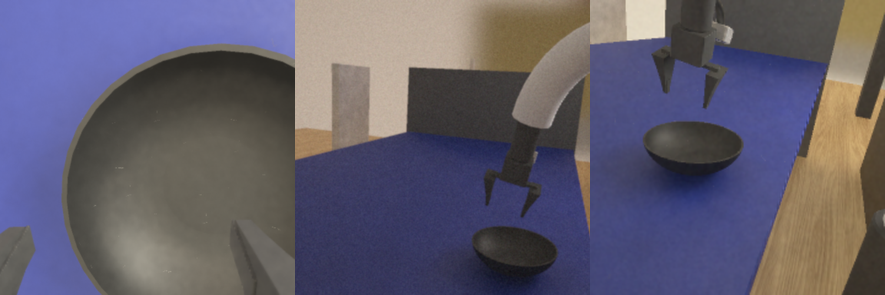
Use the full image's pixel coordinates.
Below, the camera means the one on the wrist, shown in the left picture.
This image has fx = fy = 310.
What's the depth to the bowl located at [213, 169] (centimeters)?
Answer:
18 cm from the camera.
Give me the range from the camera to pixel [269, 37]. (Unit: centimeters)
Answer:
Pixel [269, 37] sits about 17 cm away.
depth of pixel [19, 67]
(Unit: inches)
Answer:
Depth: 8 in.
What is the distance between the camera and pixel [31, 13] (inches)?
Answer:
That's 8 in.
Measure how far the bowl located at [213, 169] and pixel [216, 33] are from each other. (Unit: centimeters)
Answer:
~8 cm
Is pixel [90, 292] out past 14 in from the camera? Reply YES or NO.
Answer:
NO
